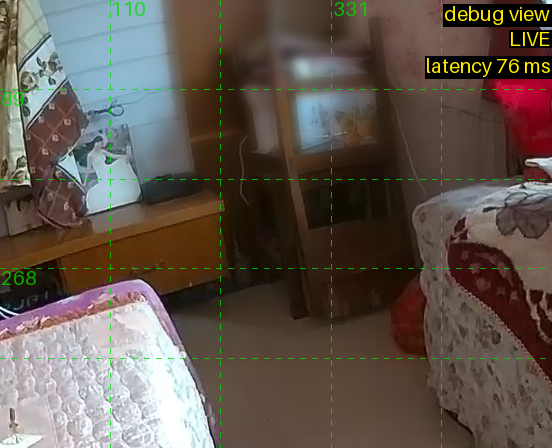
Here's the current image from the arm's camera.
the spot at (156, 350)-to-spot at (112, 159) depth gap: 1.14 metres.
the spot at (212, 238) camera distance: 1.66 metres.
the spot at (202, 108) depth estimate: 1.89 metres.
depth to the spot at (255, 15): 1.87 metres.
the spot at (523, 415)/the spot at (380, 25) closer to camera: The spot at (523, 415).
